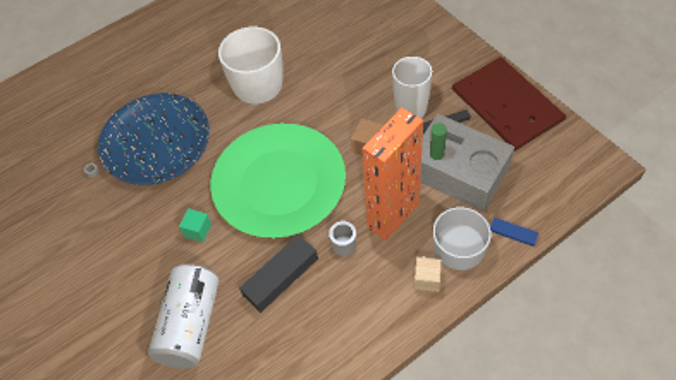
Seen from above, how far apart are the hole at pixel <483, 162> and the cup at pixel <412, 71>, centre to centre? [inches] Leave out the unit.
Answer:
6.7
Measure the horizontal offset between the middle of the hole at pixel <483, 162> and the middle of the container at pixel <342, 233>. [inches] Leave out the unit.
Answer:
8.9
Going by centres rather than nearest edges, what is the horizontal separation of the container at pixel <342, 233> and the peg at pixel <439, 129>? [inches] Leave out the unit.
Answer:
7.0
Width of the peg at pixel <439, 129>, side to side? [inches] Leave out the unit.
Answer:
0.8
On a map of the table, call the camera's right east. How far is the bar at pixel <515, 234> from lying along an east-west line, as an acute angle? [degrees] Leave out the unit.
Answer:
25
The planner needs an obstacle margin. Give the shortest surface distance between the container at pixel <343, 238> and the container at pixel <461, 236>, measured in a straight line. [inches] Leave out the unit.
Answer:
4.2
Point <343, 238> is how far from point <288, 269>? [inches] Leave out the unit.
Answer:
3.8
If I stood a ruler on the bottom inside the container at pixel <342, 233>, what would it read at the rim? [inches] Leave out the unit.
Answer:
1.2
